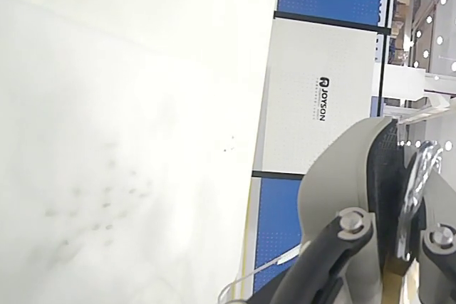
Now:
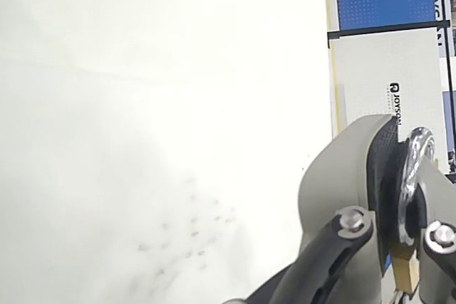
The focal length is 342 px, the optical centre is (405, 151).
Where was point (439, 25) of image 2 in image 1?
[379, 31]
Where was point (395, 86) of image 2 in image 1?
[325, 81]
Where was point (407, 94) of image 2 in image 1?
[336, 91]
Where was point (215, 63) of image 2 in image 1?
[161, 21]
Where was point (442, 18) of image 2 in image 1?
[383, 24]
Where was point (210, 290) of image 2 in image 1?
[112, 269]
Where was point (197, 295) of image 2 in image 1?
[98, 273]
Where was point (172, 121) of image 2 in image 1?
[106, 76]
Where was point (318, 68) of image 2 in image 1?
[259, 48]
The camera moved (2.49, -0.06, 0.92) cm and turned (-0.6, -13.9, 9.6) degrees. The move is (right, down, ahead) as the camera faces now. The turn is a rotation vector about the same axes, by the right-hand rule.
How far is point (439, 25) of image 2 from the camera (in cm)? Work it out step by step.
In image 1: (379, 31)
Lens distortion: small
With the camera's turn undone = (379, 31) rotated by (0.6, 13.9, -9.6) degrees = (442, 26)
Shift in x = 442 - 439 = 3 px, too small to triangulate
Depth by eye ~ 302.1 cm
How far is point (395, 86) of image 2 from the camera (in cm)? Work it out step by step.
In image 1: (325, 81)
Lens distortion: small
With the camera's turn undone = (325, 81) rotated by (0.6, 13.9, -9.6) degrees = (398, 87)
Shift in x = 398 - 395 = 3 px, too small to triangulate
Depth by eye ~ 308.3 cm
